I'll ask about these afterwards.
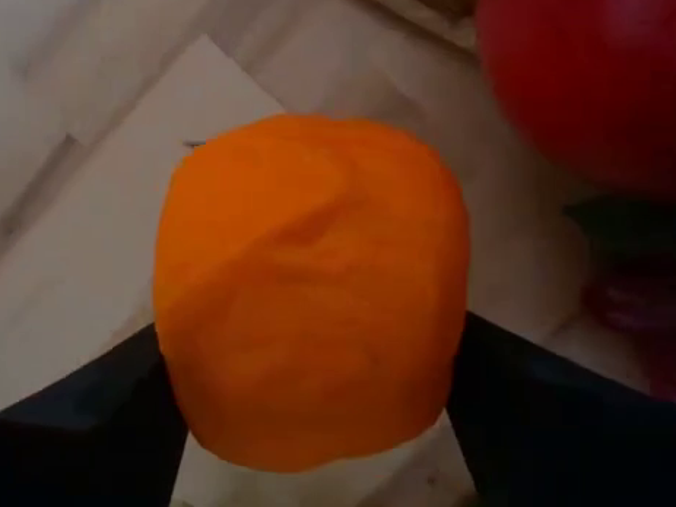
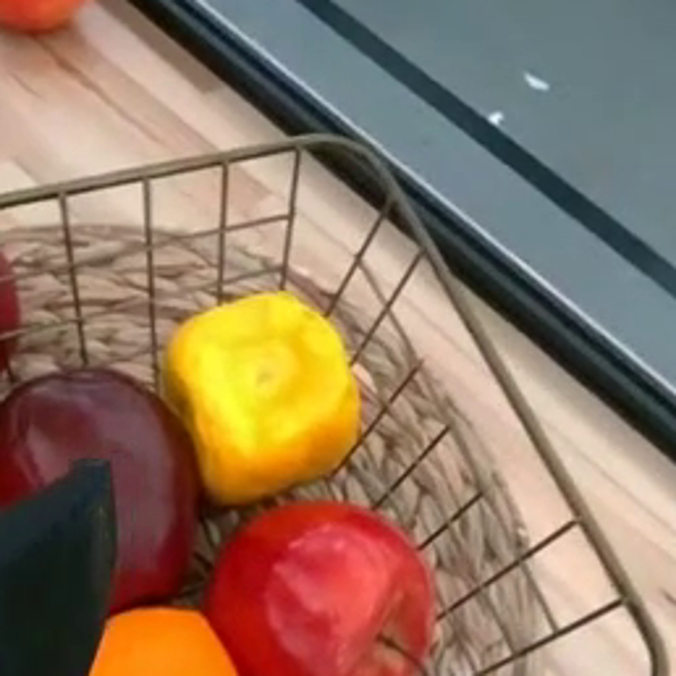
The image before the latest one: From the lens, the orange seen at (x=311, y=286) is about 8 centimeters away.
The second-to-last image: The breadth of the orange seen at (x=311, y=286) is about 5 centimeters.
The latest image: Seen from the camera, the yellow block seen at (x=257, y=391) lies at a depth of 31 centimeters.
